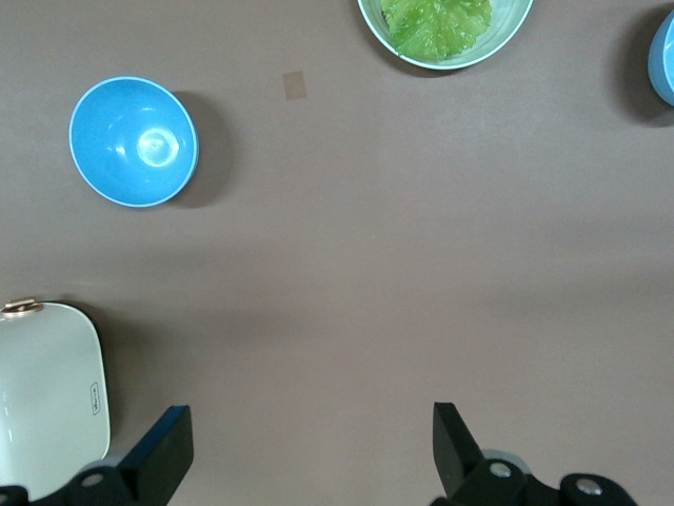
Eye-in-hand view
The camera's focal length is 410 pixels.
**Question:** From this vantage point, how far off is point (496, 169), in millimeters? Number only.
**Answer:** 495

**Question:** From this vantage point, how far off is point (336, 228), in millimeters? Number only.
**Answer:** 506

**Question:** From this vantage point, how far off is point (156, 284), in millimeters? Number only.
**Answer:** 517

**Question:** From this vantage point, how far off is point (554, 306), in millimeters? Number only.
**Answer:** 529

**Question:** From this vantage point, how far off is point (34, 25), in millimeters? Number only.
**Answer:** 458

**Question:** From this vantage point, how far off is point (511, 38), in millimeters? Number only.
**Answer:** 467

